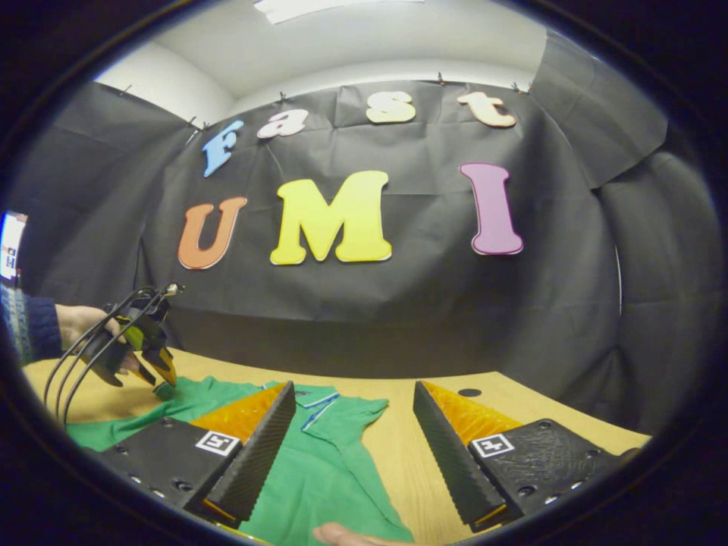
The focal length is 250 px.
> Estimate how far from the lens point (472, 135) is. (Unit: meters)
about 0.664m
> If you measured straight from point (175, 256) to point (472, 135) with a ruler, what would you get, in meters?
about 1.216m
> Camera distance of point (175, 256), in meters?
about 0.732m
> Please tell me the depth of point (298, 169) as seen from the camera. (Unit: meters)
about 0.749m
